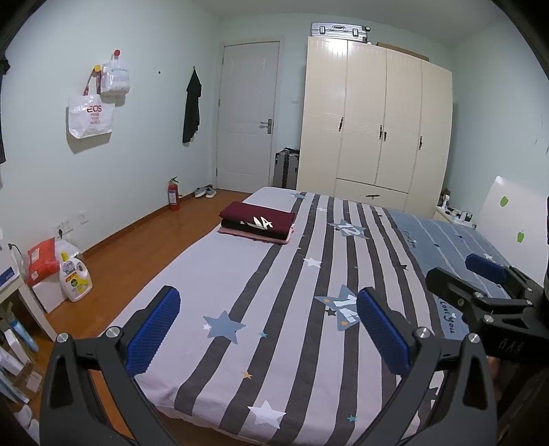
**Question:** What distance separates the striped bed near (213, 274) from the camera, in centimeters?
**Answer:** 63.8 centimeters.

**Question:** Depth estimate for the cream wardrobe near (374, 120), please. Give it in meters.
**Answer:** 1.624 meters.

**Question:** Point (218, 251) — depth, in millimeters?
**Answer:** 756 millimeters.

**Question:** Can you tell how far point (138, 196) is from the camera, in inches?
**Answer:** 67.9 inches.

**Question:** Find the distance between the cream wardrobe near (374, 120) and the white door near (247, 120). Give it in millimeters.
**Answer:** 1568 millimeters.

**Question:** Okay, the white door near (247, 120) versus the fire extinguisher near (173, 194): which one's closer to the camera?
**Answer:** The fire extinguisher.

